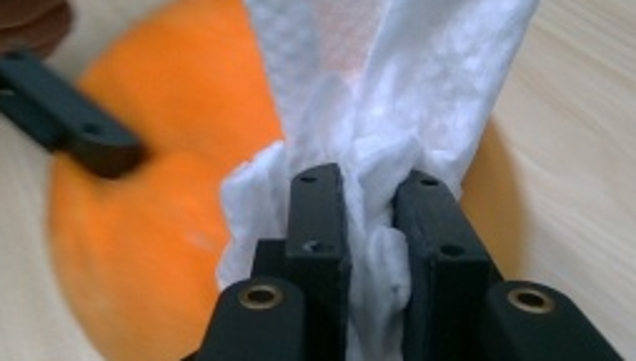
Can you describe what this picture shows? A black gripper holds a crumpled white tissue over a round orange object on a light wood-grain surface, with part of another black tool at the left.
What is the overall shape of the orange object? The orange object is round.
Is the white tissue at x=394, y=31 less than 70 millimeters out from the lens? no
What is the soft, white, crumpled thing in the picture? A tissue or paper towel
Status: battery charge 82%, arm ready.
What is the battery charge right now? 82%
